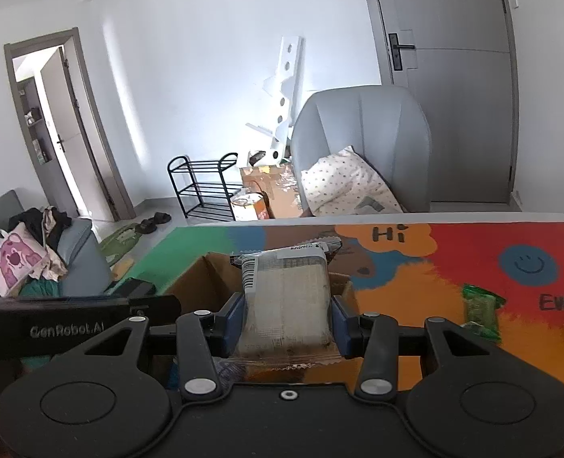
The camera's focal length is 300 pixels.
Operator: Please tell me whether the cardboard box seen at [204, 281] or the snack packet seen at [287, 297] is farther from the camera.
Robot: cardboard box
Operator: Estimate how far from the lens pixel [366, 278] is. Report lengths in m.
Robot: 0.369
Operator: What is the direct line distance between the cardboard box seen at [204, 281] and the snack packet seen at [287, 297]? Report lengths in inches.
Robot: 7.3
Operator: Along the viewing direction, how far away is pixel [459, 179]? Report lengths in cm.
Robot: 169.9
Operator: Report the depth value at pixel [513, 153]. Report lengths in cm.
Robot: 143.1
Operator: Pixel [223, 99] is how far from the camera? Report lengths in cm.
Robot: 198.6
